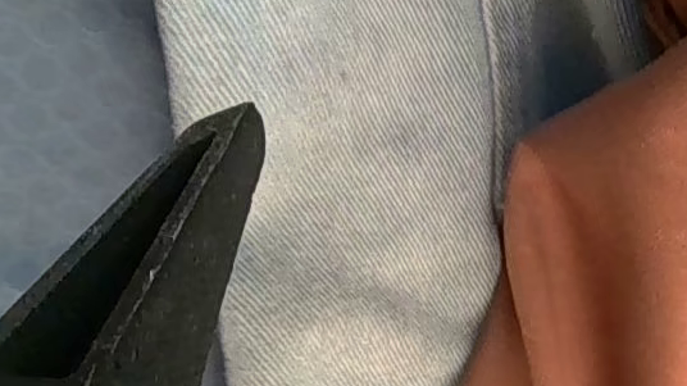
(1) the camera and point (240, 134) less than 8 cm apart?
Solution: no
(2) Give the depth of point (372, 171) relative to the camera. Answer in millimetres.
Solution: 193 mm
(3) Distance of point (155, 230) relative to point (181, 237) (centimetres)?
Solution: 0.4 cm
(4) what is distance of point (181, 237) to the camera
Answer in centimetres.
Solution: 9.8 cm
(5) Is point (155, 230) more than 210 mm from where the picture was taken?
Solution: no
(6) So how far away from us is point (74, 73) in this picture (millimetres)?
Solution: 168 mm
